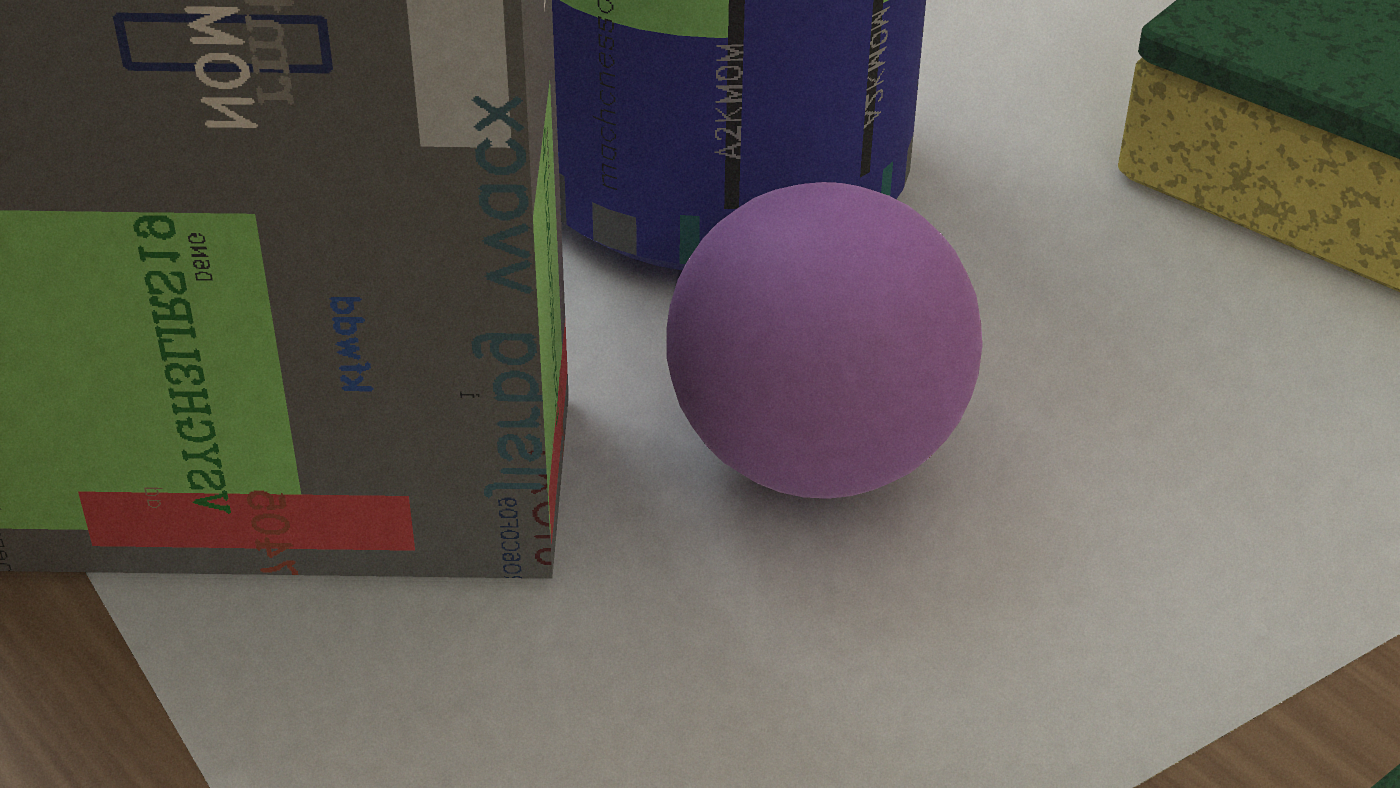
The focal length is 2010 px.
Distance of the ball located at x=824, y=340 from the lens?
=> 0.267 m
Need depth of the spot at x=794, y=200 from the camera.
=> 0.278 m
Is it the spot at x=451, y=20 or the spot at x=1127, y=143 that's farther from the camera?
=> the spot at x=1127, y=143
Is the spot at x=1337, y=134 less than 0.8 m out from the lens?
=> yep
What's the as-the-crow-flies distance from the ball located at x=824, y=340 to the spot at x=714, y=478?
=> 0.042 m
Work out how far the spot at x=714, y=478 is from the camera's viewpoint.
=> 0.301 m
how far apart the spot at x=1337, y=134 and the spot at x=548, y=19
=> 0.140 m
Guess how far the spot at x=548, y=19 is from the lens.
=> 0.263 m
